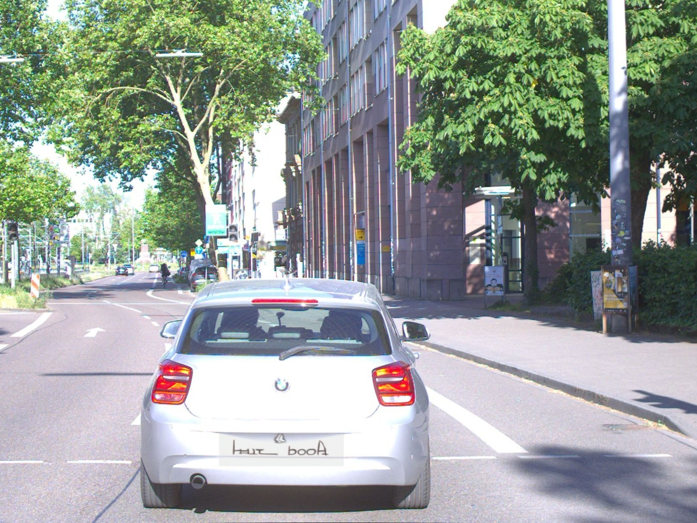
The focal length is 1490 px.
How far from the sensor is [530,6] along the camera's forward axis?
30618mm

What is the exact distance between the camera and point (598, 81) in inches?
1171

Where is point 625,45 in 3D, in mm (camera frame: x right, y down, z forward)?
(5123, -3967, 27723)

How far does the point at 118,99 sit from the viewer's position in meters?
77.5

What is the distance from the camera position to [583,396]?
1759cm

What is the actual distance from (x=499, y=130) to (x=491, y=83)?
3.25ft

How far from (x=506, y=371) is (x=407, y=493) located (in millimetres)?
14004

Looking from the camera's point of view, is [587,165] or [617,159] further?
[587,165]

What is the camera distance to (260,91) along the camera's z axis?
7828 centimetres

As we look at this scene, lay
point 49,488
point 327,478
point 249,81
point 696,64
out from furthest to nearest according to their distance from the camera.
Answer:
point 249,81 > point 696,64 > point 49,488 > point 327,478

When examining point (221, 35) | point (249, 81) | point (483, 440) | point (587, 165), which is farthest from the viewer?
point (249, 81)

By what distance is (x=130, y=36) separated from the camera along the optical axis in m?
75.4

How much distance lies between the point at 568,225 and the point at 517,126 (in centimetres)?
2299

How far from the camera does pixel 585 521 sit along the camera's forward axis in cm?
925

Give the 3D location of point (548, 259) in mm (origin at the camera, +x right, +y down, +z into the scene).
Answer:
(6989, -56, 52240)

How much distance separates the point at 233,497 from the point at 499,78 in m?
22.7

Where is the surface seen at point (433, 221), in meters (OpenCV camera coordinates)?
(3.19, -1.49, 55.94)

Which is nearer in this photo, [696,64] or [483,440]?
[483,440]

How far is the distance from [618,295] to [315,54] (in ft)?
146

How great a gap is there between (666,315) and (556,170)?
5.30 m

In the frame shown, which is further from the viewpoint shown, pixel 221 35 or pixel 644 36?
pixel 221 35

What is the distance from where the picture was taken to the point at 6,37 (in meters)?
53.2

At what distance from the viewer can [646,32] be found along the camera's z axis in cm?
3018
